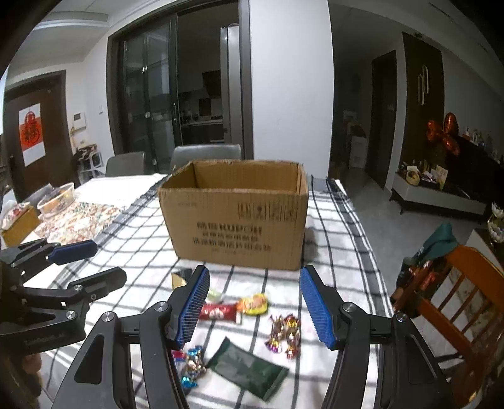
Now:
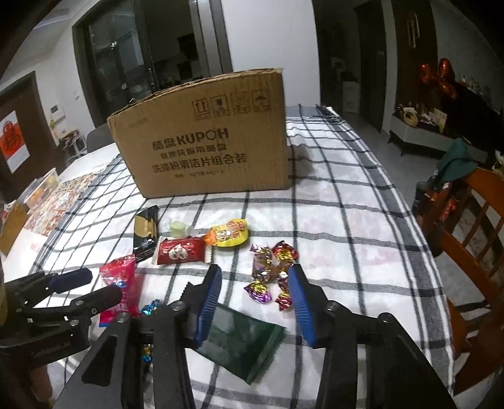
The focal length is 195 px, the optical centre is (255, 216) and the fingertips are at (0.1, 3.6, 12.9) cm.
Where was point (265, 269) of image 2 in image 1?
[279, 332]
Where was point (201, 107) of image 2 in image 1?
[245, 209]
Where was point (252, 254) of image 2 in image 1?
[271, 322]
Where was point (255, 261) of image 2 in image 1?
[273, 327]
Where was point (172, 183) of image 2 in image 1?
[206, 253]
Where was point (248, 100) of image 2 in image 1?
[281, 212]
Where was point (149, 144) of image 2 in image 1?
[194, 223]
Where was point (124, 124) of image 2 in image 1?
[174, 201]
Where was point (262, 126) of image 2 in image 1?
[288, 231]
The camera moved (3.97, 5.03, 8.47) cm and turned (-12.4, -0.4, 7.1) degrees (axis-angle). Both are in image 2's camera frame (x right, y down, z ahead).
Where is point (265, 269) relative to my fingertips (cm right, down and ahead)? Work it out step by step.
Match in image 1: (279, 332)
Lens distortion: too large to triangulate
Depth: about 15.9 cm
Right of the camera = (x - centre x) * depth / focal length = (265 - 255) * 15.9 / 195 = 0.8 cm
Down from the camera = (y - centre y) * depth / focal length = (269 - 216) * 15.9 / 195 = 4.3 cm
Offset = (right, down, depth) - fingertips = (0.8, 4.3, 15.9) - (0.1, 3.6, 12.9) = (0.7, 0.7, 3.0) cm
If I closed now, would that point be between the fingertips? no
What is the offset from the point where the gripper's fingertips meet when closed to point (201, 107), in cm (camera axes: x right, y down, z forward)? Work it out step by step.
Match in image 1: (245, 209)
Lens distortion: too large to triangulate
Depth: about 17.7 cm
Right of the camera: about -5.7 cm
Down from the camera: about -11.6 cm
Offset = (right, down, depth) - fingertips = (-5.7, -11.6, 17.7) - (0.1, 3.6, 12.9) = (-5.8, -15.2, 4.8) cm
If I closed now, would that point be between the fingertips? no
